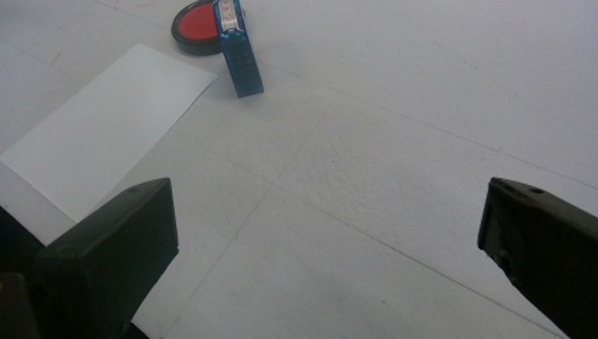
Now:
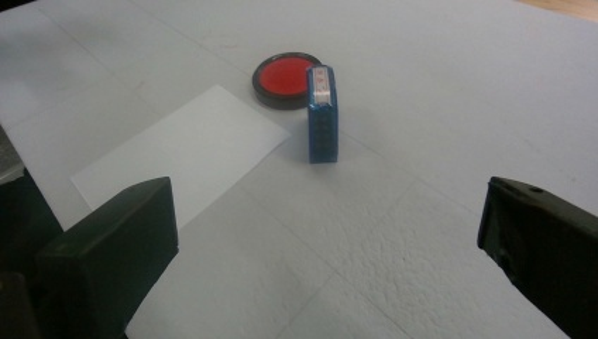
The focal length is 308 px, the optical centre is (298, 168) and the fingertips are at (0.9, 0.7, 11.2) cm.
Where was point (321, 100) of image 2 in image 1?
[229, 27]
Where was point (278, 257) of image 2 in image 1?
[218, 184]
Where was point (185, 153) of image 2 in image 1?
[115, 113]
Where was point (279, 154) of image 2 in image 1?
[208, 95]
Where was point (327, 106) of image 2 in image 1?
[236, 31]
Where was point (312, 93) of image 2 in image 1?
[220, 23]
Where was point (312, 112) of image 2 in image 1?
[224, 41]
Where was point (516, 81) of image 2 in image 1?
out of view
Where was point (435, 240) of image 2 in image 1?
[359, 141]
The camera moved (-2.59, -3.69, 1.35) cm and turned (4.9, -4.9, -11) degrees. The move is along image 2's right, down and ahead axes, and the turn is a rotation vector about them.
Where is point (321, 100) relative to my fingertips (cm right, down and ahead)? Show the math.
In image 1: (229, 27)
Lens distortion: small
Without the rotation = (229, 27) rotated by (-4.9, 4.9, 11) degrees = (282, 52)
Shift in y = 52 - 100 = -48 px
Pixels from centre = 52 - 168 = -116 px
Depth = (focal length × move down - pixels from centre × move ahead) / shift = (308 × (-3.69) - (-116) × 1.35) / (-48) = (-1136.52 - (-156.6)) / (-48) = -979.92 / (-48) = 20.4 cm
Right of the camera = (x - centre x) × depth / focal length = (321 - 298) × 20.4 / 308 = 1.5 cm
Down from the camera = (y - centre y) × depth / focal length = (100 - 168) × 20.4 / 308 = -4.5 cm
Offset = (right, down, depth) - fingertips = (1.5, -4.5, 20.4) - (0.9, 0.7, 11.2) = (0.6, -5.2, 9.2) cm
Between the fingers? no
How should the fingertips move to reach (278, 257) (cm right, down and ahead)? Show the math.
In image 1: (218, 184)
Lens distortion: small
Without the rotation = (218, 184) rotated by (-4.9, 4.9, 11) degrees = (241, 197)
Shift in y = 197 - 257 = -60 px
Pixels from centre = 197 - 168 = 29 px
Depth = (focal length × move down - pixels from centre × move ahead) / shift = (308 × (-3.69) - 29 × 1.35) / (-60) = (-1136.52 - 39.15) / (-60) = -1175.67 / (-60) = 19.6 cm
Right of the camera = (x - centre x) × depth / focal length = (278 - 298) × 19.6 / 308 = -1.3 cm
Down from the camera = (y - centre y) × depth / focal length = (257 - 168) × 19.6 / 308 = 5.7 cm
Offset = (right, down, depth) - fingertips = (-1.3, 5.7, 19.6) - (0.9, 0.7, 11.2) = (-2.2, 5.0, 8.4) cm
Between the fingers? no
